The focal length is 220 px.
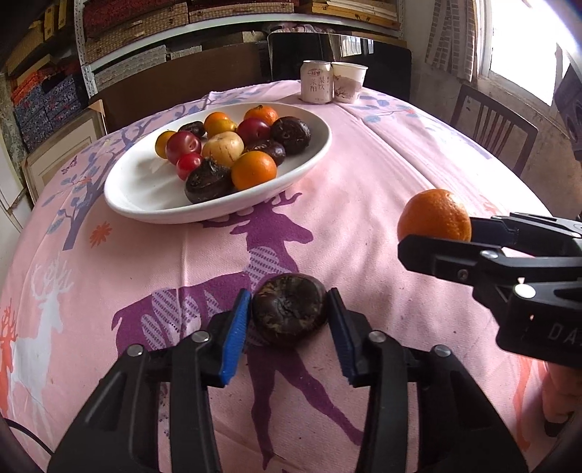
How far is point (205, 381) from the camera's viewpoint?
6.3 cm

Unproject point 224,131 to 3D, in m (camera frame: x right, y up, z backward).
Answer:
(-0.070, 0.120, -0.221)

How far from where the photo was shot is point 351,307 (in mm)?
129

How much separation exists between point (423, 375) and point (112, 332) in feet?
0.606

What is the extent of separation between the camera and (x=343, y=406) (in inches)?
3.57

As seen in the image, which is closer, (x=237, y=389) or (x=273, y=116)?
(x=237, y=389)

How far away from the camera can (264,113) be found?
0.239 m

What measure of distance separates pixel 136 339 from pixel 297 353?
4.15 inches

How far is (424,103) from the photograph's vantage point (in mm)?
1105

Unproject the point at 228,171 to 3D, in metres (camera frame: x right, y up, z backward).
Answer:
(-0.048, 0.056, -0.173)

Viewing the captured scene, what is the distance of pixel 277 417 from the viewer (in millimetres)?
89

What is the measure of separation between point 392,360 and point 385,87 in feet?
5.070

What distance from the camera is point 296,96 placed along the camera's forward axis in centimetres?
41.3

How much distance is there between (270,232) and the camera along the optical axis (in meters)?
0.167

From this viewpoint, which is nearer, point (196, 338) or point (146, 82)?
point (196, 338)

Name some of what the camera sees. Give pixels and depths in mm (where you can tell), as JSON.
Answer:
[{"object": "wooden chair", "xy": [490, 127]}, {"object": "dark passion fruit", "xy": [288, 312], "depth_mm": 108}, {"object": "white drink can", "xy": [316, 82], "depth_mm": 345}, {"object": "paper cup", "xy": [347, 82], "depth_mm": 347}, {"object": "pink deer-print tablecloth", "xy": [363, 174], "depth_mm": 216}, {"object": "white oval bowl", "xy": [127, 198], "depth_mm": 178}]

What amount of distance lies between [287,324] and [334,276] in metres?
0.051

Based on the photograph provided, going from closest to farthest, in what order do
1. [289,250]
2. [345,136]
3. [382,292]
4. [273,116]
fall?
1. [382,292]
2. [289,250]
3. [273,116]
4. [345,136]
